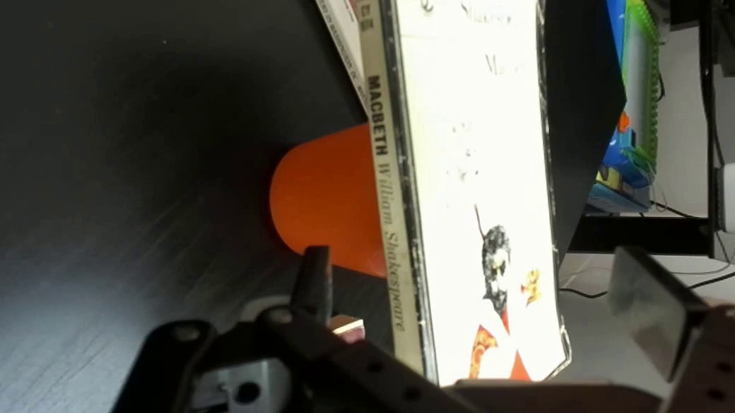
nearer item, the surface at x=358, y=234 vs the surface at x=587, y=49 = The surface at x=358, y=234
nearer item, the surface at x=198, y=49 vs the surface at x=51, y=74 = The surface at x=51, y=74
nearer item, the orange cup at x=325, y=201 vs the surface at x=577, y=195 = The orange cup at x=325, y=201
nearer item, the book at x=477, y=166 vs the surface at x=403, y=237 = The surface at x=403, y=237
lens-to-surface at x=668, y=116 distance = 1060 millimetres
